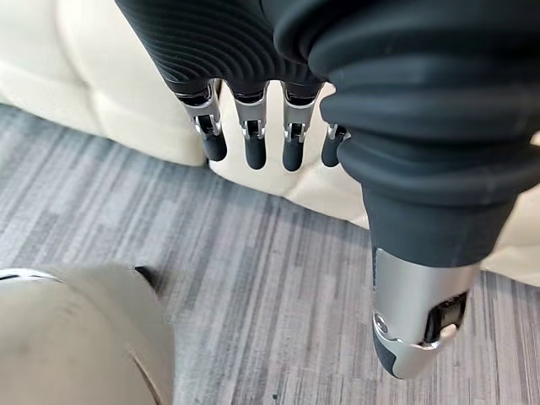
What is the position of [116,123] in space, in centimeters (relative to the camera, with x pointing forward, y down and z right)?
(62.8, -22.3, -37.6)

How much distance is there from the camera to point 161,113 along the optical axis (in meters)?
0.548

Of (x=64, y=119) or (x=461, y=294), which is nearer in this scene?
(x=461, y=294)

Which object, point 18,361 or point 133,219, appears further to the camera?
point 133,219

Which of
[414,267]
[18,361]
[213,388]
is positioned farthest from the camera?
[213,388]

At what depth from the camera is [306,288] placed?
71.4 cm

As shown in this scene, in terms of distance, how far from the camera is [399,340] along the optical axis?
0.080 m

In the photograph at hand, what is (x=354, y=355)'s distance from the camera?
2.277 ft

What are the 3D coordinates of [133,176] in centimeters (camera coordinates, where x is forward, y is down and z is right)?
(69.9, -10.8, -37.5)

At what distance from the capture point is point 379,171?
5.0 cm

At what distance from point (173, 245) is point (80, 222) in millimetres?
221

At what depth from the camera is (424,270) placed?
6.1 cm

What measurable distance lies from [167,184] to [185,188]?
0.153ft

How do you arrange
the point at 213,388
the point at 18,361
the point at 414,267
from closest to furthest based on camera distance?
the point at 414,267 → the point at 18,361 → the point at 213,388

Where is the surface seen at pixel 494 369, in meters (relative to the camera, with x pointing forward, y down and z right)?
(0.814, 0.470, 0.678)

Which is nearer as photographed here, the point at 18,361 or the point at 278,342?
the point at 18,361

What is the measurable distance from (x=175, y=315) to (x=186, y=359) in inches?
3.84

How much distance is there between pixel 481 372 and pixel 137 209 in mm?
1101

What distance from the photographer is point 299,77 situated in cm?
8.5

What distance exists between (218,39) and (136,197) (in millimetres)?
702

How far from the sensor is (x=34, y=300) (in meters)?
0.173

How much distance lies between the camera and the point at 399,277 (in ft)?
0.219

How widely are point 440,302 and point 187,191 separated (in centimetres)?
71.6
